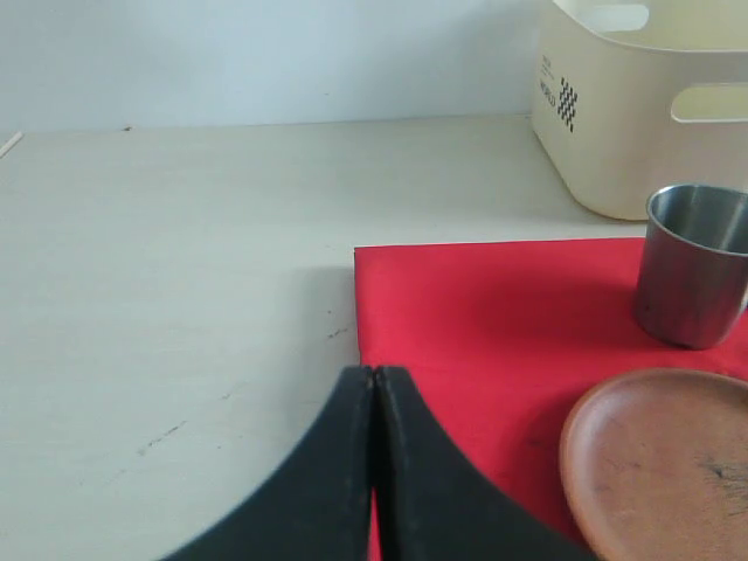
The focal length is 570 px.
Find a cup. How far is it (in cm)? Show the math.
Position in the image: (690, 300)
Edge pixels: (684, 346), (706, 186)
Apparent size = √((706 - 684)² + (346 - 186)²) = 162 px
Actual size ≈ 9.8 cm
Distance = focal length × actual size / apparent size = 570 × 9.8 / 162 = 34.5 cm
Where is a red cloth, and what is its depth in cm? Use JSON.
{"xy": [505, 330], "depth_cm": 36.5}
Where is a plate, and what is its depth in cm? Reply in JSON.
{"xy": [656, 441], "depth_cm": 28.8}
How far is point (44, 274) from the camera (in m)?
0.444
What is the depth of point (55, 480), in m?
0.300
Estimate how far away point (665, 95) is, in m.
0.402
